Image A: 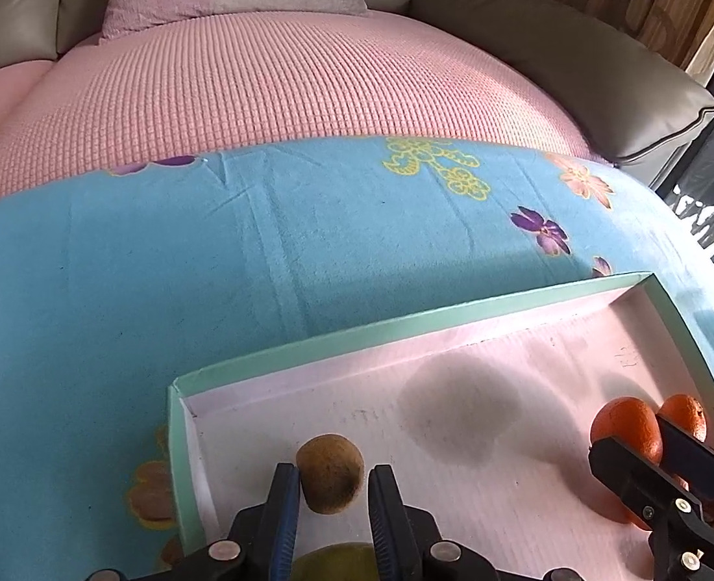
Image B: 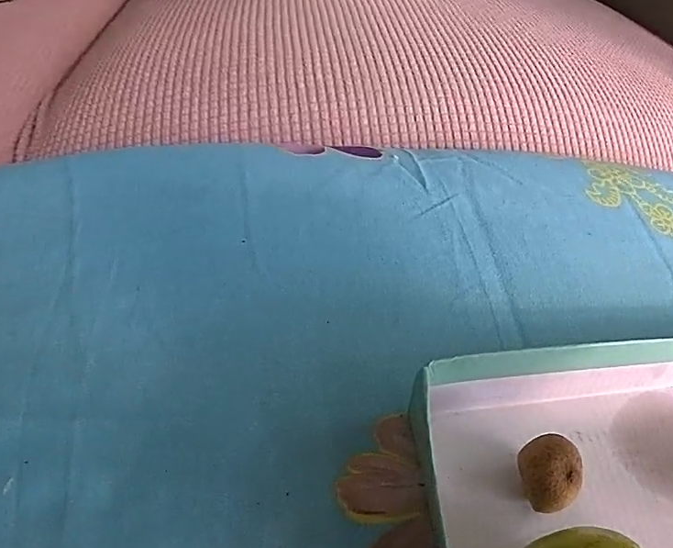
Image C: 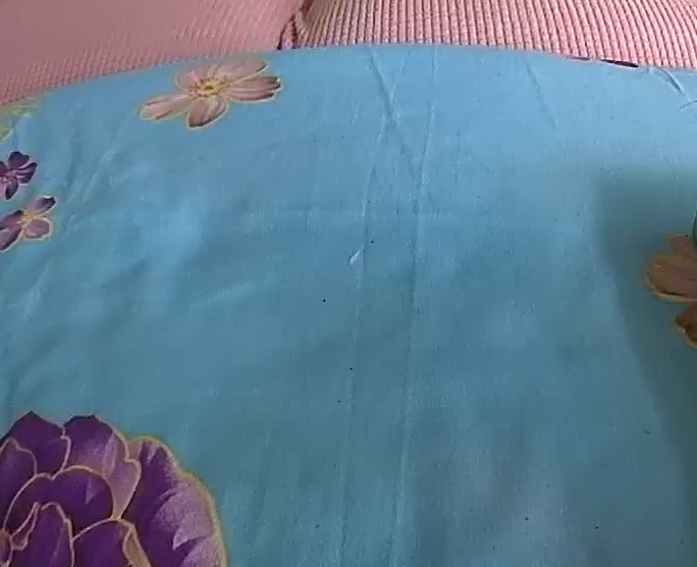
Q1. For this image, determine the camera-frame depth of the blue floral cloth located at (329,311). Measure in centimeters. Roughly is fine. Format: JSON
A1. {"value_cm": 24}

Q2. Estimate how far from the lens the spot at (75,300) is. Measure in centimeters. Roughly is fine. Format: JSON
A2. {"value_cm": 26}

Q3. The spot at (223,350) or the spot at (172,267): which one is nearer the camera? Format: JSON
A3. {"value": "spot at (223,350)"}

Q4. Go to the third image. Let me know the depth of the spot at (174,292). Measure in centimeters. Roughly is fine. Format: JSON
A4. {"value_cm": 26}

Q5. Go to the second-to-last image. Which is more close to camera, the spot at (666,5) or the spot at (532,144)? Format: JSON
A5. {"value": "spot at (532,144)"}

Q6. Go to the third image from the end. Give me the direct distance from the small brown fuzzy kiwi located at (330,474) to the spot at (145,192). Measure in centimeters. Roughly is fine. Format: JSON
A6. {"value_cm": 19}

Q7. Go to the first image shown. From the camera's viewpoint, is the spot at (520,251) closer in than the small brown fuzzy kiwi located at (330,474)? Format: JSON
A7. {"value": false}

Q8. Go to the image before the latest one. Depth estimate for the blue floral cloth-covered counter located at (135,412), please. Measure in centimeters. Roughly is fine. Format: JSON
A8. {"value_cm": 20}

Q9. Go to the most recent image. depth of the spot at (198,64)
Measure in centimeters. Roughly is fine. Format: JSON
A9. {"value_cm": 41}

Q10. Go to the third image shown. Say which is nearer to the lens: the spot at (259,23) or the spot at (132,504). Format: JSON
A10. {"value": "spot at (132,504)"}

